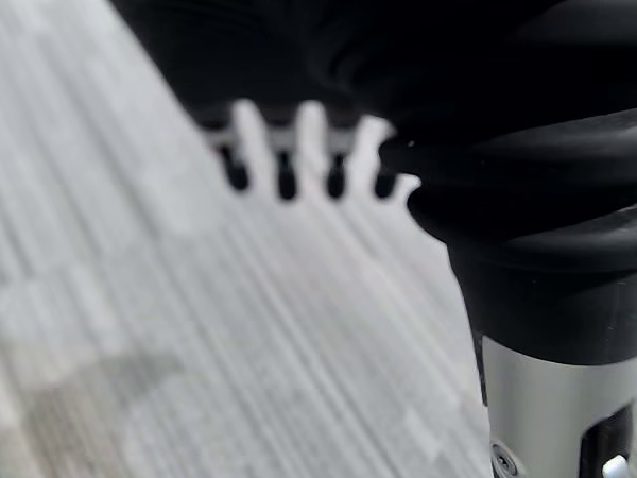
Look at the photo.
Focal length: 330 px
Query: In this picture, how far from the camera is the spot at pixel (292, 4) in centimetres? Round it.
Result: 7 centimeters
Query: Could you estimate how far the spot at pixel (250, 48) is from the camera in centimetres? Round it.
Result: 9 centimeters
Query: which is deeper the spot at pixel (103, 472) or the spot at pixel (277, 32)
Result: the spot at pixel (103, 472)
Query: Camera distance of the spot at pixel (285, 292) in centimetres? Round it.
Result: 46 centimeters
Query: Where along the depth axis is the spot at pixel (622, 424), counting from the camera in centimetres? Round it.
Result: 9 centimeters
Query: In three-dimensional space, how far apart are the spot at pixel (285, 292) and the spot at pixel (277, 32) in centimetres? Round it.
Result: 39 centimeters
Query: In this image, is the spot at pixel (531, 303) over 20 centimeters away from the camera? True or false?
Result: false
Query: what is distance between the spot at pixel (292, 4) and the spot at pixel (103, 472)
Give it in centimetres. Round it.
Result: 38 centimeters
